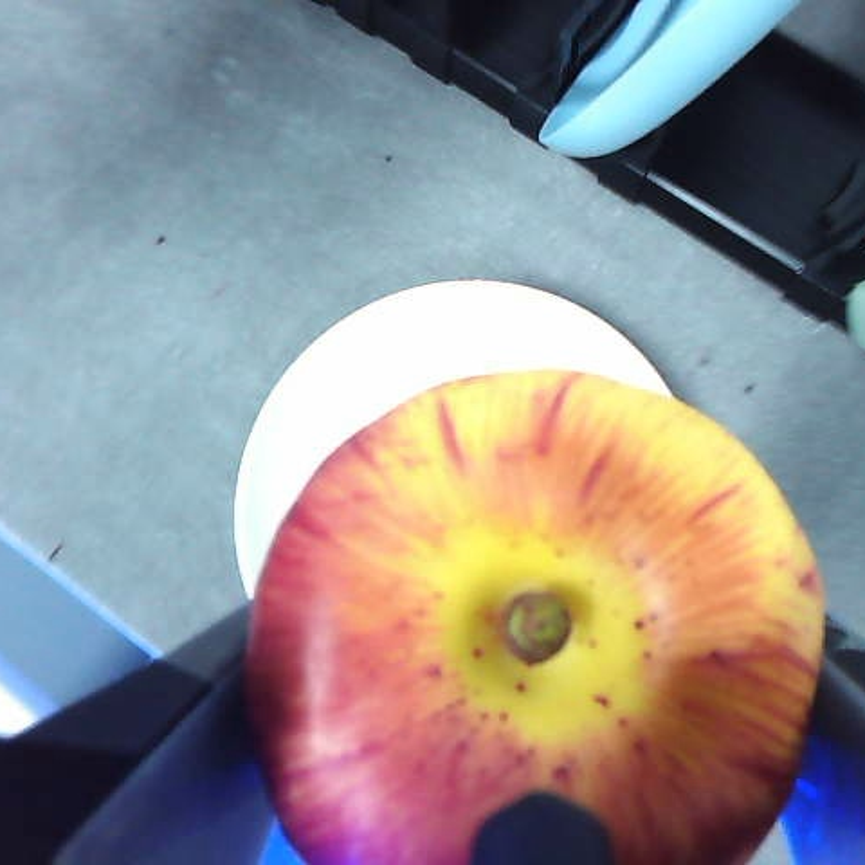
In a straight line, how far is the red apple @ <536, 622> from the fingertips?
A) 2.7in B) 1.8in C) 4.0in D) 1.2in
B)
